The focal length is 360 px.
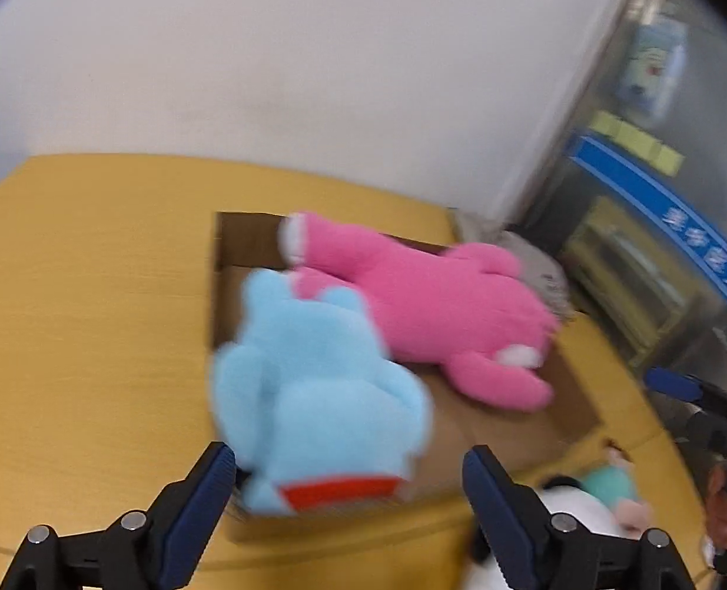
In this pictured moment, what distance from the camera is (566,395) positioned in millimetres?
409

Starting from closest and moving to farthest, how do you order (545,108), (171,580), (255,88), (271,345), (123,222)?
1. (171,580)
2. (271,345)
3. (123,222)
4. (255,88)
5. (545,108)

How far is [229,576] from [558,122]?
49.54 inches

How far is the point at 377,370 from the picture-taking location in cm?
26.0

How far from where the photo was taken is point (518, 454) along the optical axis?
364mm

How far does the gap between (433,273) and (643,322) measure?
2.408 ft

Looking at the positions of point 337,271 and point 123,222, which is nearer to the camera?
point 337,271

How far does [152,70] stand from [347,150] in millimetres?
504

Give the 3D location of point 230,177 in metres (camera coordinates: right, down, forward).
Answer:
(-0.275, -0.257, 0.700)

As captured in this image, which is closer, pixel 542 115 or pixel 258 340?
pixel 258 340

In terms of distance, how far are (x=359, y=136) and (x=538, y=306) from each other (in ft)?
2.00

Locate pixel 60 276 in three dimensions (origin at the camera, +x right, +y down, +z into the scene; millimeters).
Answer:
(-380, -40, 338)

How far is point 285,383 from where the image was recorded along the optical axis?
218mm

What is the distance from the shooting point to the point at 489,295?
0.42 meters

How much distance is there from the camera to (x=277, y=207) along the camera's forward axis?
656 millimetres

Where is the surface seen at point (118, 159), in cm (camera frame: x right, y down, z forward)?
(-53.6, -33.0, 63.2)

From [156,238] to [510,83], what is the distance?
0.92 metres

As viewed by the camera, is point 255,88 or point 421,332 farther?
point 255,88

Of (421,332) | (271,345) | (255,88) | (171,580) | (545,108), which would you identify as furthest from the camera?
(545,108)

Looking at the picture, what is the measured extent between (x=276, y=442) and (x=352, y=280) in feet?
0.73

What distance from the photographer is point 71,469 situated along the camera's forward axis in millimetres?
195

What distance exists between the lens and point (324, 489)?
19.0 cm

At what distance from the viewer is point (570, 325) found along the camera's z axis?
0.78 metres
